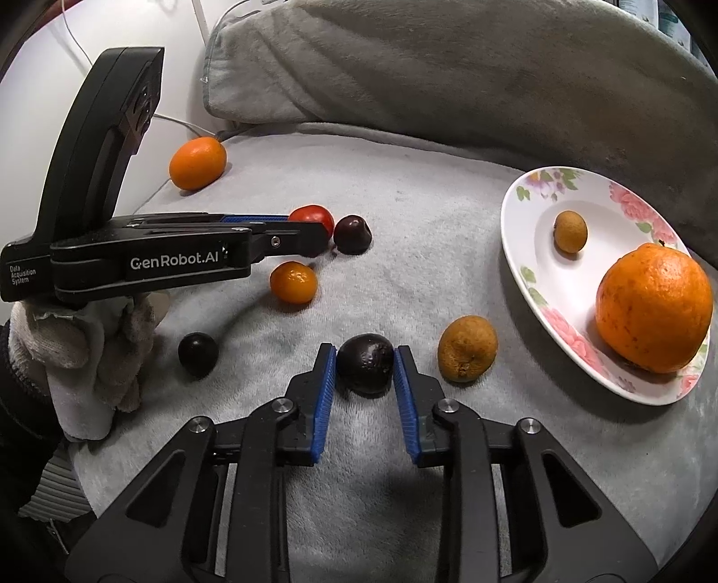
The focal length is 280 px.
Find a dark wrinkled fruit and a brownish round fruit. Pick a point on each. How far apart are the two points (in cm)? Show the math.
Dark wrinkled fruit: pixel (365, 367), depth ≈ 11.1 cm
Brownish round fruit: pixel (466, 347), depth ≈ 10.5 cm
Difference across the image ≈ 4.2 cm
Depth difference = 11.1 − 10.5 = 0.6 cm
Total distance = √(difference across the image² + depth difference²) = √(4.2² + 0.6²) = 4.2 cm
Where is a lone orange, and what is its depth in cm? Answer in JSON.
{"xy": [198, 163], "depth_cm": 25.6}
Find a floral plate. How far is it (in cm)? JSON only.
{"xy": [529, 250], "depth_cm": 13.2}
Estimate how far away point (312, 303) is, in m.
0.156
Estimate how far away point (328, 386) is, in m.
0.095
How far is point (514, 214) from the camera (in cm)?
14.0
